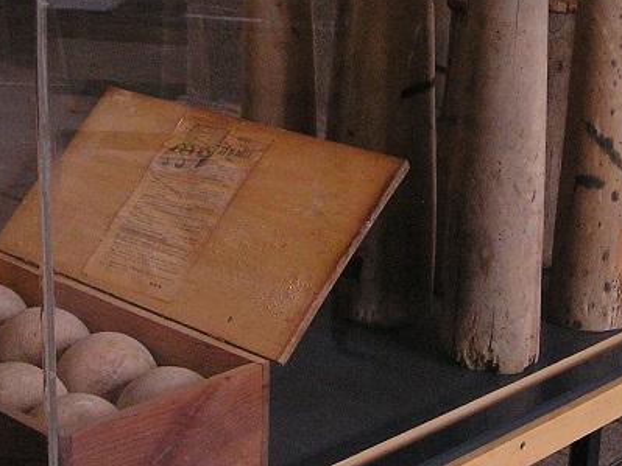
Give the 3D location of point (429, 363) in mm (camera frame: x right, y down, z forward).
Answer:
(107, 118, 1155)

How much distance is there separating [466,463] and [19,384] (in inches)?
14.4

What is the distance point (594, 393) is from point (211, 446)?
40cm

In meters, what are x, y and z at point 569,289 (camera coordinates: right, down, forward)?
(0.25, 0.05, 1.22)

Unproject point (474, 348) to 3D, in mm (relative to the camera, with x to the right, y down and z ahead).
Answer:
(145, 102, 1129)

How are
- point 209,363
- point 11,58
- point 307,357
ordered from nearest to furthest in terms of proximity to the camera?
point 11,58 < point 209,363 < point 307,357

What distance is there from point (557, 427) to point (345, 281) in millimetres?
255

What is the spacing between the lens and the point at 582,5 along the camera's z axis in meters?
1.16

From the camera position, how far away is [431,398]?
1092 mm

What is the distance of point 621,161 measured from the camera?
1182mm

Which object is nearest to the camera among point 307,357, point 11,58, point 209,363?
point 11,58

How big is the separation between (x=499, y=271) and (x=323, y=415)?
195 millimetres

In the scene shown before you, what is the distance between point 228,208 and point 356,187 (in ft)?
0.38

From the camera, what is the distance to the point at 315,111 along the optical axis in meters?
1.25

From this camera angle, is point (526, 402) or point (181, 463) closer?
point (181, 463)

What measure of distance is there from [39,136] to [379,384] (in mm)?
456

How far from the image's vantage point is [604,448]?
267 cm

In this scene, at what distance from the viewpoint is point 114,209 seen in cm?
110

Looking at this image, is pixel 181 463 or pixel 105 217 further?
pixel 105 217

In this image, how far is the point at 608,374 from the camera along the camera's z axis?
45.6 inches

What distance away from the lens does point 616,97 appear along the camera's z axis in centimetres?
116

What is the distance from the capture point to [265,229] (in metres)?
1.08

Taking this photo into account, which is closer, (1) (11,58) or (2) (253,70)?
(1) (11,58)
